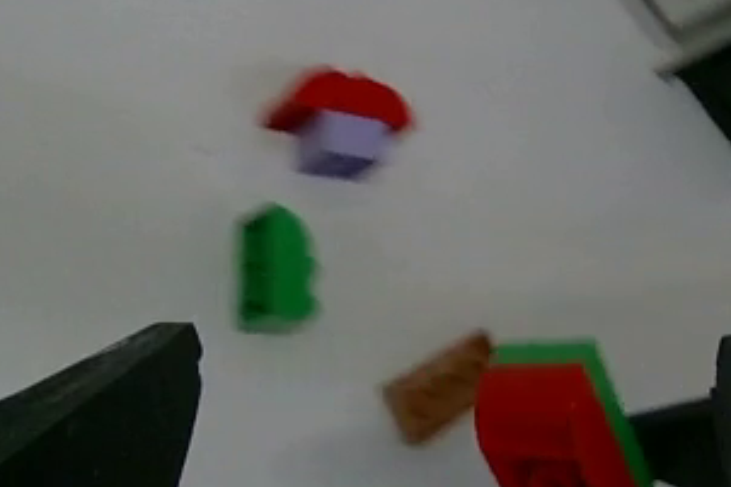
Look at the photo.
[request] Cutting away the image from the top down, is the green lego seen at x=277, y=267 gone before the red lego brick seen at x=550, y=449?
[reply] Yes.
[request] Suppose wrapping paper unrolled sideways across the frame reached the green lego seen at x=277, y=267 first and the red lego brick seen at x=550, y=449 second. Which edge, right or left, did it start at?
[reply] Left.
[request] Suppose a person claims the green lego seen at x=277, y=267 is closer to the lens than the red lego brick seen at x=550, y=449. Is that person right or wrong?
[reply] Wrong.
